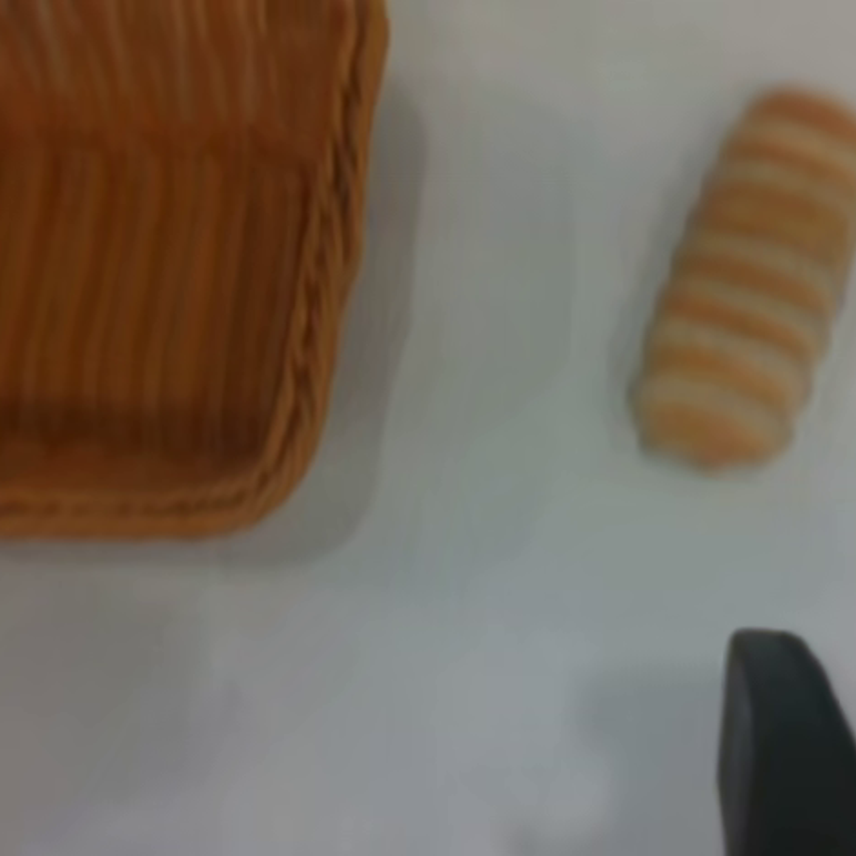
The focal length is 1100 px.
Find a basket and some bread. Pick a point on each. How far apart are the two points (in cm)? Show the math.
Basket: at (135, 161), depth ≈ 45.9 cm
Bread: at (738, 336), depth ≈ 39.5 cm
Difference across the image ≈ 24.6 cm
Depth difference = 45.9 - 39.5 = 6.4 cm
Straight-line distance = sqrt(difference across the image^2 + depth difference^2) = sqrt(24.6^2 + 6.4^2) = 25.4 cm
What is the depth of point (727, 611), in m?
0.413
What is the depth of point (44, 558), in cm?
42.8
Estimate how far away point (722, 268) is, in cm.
40.5
